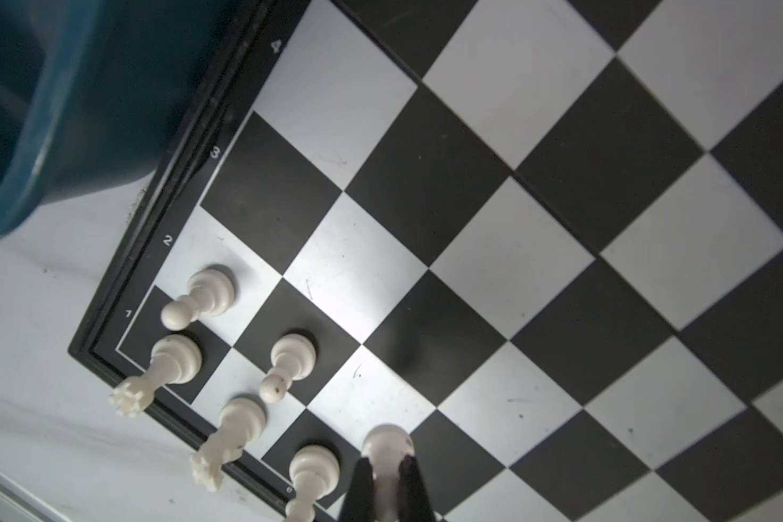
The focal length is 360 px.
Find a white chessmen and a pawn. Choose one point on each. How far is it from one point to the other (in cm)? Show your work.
White chessmen: at (209, 296), depth ~ 12.0 cm
Pawn: at (294, 355), depth ~ 12.4 cm
Difference in the image plane ~ 3.4 cm
Depth difference = 12.4 - 12.0 = 0.4 cm
Straight-line distance = sqrt(difference in the image plane**2 + depth difference**2) = sqrt(3.4**2 + 0.4**2) = 3.4 cm
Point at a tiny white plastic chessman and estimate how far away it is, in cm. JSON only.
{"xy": [174, 366], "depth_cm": 12.9}
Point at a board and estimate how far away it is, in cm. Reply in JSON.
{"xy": [557, 191], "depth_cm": 10.5}
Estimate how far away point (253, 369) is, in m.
0.137
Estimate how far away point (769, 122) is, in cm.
9.3
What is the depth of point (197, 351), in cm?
13.5
